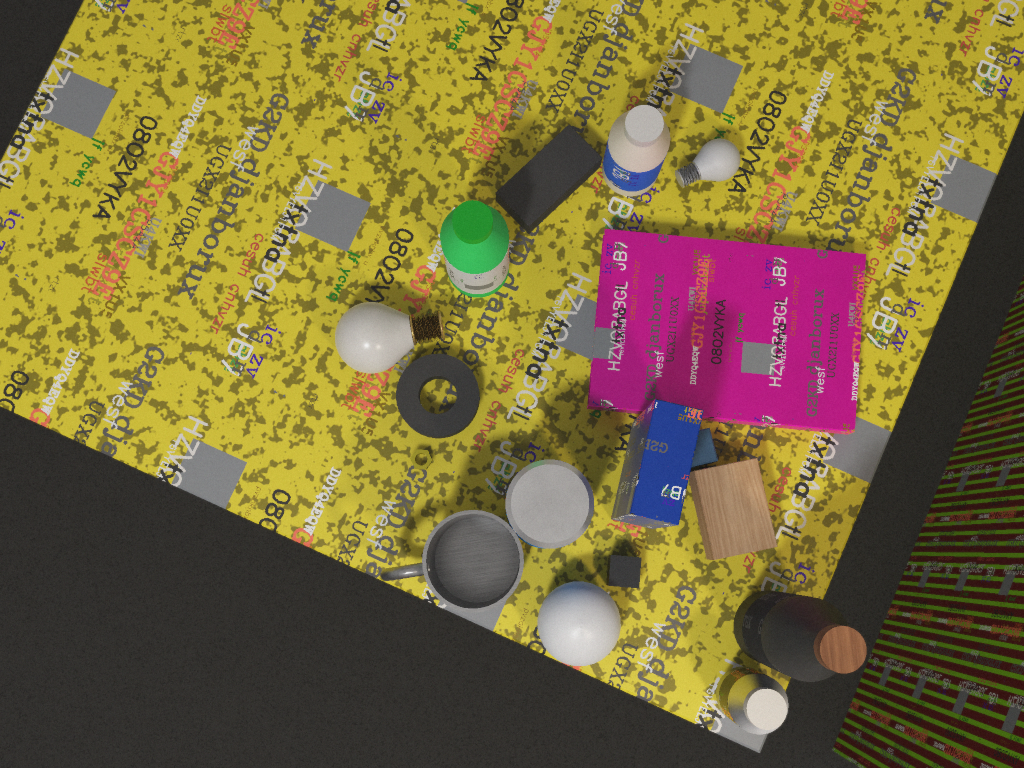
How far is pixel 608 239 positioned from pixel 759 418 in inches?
7.69

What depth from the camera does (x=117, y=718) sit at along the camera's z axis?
6.236 feet

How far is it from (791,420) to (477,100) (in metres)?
0.386

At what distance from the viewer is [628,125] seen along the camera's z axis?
96.5cm

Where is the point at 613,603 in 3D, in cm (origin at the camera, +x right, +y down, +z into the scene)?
(8.0, 17.4, 98.8)

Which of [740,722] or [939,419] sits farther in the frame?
[939,419]

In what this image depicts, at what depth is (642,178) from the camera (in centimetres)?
102.7

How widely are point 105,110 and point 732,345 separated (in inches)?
22.78

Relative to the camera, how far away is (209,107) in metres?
1.088

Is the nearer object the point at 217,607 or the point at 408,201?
the point at 408,201

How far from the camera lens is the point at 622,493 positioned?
3.218ft

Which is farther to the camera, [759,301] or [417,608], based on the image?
[417,608]

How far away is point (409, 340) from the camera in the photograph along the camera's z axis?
102.0cm

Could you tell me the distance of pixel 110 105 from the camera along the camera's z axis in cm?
108.8

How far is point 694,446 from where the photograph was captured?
2.884ft

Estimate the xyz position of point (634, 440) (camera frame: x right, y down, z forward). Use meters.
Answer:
(0.097, 0.045, 0.986)

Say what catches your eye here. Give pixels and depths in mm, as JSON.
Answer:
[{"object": "ball", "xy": [579, 623], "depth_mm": 965}, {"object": "block", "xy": [732, 509], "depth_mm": 1003}]

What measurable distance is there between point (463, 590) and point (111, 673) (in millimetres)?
1085
